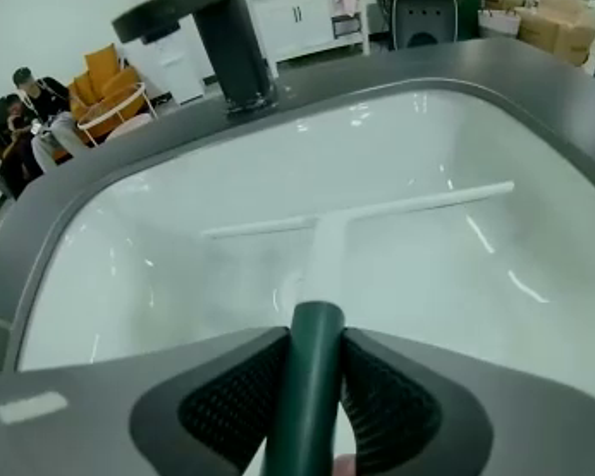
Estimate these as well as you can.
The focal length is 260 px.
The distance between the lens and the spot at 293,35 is 1.79 m.
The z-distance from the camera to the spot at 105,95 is 1.71 m.
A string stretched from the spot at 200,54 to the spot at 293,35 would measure 1.00 m.
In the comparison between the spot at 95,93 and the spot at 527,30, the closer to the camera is the spot at 527,30.
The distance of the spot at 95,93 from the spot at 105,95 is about 0.64 m.
